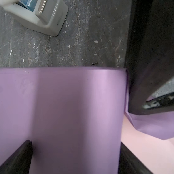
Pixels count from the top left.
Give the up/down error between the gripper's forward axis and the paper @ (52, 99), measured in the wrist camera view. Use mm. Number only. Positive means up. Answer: +43
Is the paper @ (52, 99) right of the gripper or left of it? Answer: left
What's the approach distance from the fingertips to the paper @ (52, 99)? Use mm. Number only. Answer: 10
